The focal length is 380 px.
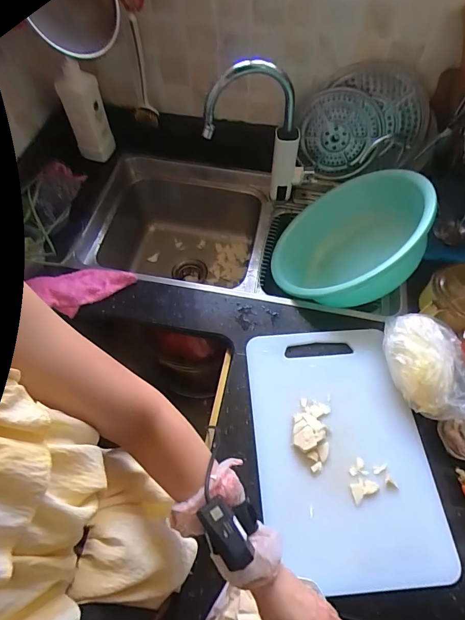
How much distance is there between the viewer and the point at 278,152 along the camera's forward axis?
90.8cm

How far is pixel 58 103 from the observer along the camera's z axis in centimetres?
94.3

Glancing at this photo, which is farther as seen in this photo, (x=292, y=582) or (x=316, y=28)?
(x=316, y=28)

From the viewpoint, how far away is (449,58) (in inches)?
30.54

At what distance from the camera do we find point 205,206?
3.741ft

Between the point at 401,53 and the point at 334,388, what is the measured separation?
0.699m

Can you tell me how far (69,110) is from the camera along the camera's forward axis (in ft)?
3.159

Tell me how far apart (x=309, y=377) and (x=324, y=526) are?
0.826 ft

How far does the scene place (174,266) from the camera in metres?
1.198

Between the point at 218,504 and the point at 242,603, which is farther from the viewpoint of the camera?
the point at 242,603

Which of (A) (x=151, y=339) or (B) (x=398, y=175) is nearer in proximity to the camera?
(B) (x=398, y=175)

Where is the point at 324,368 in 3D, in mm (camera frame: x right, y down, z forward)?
(182, 115, 746)

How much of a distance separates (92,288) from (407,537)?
74.7 centimetres

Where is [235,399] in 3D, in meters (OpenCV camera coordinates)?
(0.006, 0.173, 0.729)

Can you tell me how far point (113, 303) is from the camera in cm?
83.6

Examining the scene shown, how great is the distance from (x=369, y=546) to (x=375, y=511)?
2.07 inches

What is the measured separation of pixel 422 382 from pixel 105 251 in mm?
966

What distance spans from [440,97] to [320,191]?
335mm

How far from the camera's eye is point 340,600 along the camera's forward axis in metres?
0.563

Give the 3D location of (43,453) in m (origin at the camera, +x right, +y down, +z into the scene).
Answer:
(-0.141, 0.107, 0.283)

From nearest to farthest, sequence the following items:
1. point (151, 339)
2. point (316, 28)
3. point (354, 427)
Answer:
point (354, 427) < point (316, 28) < point (151, 339)

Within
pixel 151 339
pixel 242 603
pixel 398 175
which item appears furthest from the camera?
pixel 151 339

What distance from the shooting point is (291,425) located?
2.249ft
